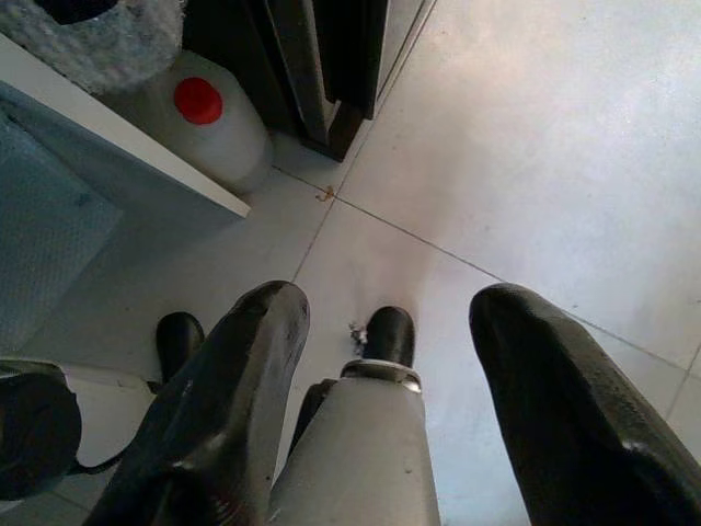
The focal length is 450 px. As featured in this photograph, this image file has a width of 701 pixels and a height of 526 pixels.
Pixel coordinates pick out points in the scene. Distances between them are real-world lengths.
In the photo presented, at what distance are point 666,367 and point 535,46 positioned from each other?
506 mm

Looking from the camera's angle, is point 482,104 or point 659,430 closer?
point 659,430

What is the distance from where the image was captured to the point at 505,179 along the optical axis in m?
0.65

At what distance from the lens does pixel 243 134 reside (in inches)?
20.26

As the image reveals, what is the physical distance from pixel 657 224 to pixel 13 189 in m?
0.94

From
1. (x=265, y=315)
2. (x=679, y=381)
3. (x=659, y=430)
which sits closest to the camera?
(x=659, y=430)

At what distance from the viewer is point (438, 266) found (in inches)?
25.42

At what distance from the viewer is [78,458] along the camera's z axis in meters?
0.37

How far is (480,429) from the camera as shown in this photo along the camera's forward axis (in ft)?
2.09

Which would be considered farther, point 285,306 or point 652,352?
point 652,352

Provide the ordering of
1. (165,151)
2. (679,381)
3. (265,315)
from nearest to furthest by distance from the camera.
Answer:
(265,315) < (165,151) < (679,381)

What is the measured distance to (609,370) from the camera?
6.5cm

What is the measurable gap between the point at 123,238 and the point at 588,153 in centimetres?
69.1

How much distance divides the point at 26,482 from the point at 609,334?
0.68m

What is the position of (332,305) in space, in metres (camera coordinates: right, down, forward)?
(-0.028, 0.069, 0.647)

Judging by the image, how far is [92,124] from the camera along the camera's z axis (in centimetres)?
27.0

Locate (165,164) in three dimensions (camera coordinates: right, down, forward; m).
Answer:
(-0.165, -0.082, 0.393)

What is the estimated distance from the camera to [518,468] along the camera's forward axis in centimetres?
8.0

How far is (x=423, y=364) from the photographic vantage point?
0.64m

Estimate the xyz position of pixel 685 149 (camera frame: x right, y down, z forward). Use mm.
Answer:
(488, -158, 649)

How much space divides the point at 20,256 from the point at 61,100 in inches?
20.79

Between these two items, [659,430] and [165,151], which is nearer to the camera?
[659,430]

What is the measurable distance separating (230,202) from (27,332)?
36.7 centimetres
